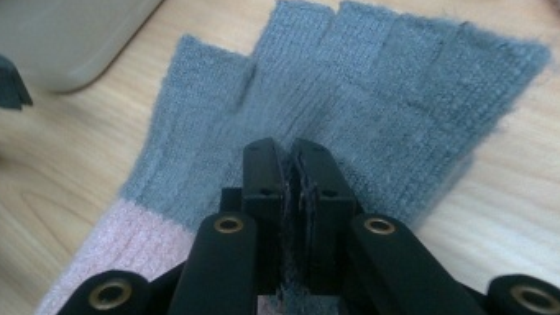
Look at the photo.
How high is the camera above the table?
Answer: roughly 0.157 m
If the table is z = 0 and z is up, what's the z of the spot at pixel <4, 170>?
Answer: roughly 0.000 m
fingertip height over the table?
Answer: roughly 0.052 m
